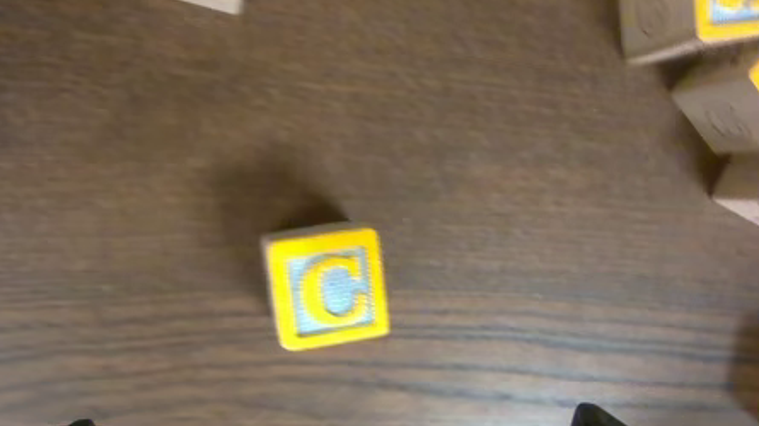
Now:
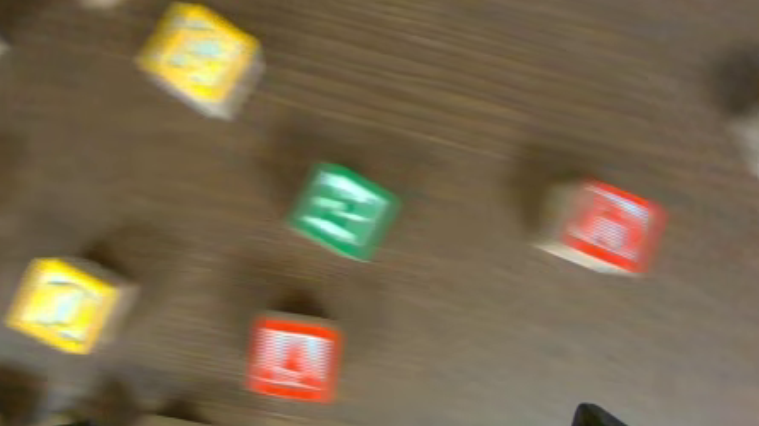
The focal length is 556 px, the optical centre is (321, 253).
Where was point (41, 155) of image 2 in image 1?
out of view
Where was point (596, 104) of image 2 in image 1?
out of view
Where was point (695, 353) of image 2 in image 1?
[410, 123]
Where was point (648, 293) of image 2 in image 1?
[329, 42]
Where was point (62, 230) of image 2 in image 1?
out of view
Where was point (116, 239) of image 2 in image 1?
out of view
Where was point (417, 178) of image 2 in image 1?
out of view
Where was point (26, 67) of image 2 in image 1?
out of view
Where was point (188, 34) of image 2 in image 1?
out of view
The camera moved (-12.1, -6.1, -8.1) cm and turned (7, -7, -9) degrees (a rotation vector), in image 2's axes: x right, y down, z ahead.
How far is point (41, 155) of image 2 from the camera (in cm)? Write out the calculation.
Match in image 1: out of view, so can't triangulate
Depth by eye ≈ 25.2 cm
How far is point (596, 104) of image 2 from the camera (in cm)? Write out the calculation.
Match in image 1: out of view, so can't triangulate
Depth by eye ≈ 25.8 cm
